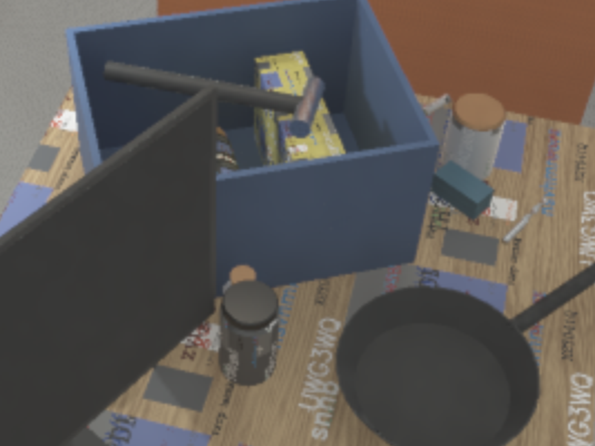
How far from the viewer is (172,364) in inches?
53.33

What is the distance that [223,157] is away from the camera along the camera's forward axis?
1.48 meters

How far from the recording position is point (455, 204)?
154.3 cm

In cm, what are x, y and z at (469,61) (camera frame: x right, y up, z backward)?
(31.1, 29.3, -202.8)

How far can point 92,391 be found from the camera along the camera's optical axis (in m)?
1.16

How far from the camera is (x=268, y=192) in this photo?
4.258 feet

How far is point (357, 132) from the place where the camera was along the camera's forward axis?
1.60 metres

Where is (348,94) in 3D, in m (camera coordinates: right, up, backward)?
(0.074, 0.186, -1.614)

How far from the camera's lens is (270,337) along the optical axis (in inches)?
50.27

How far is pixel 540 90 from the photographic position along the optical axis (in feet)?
6.70

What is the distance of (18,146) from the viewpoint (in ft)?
9.20
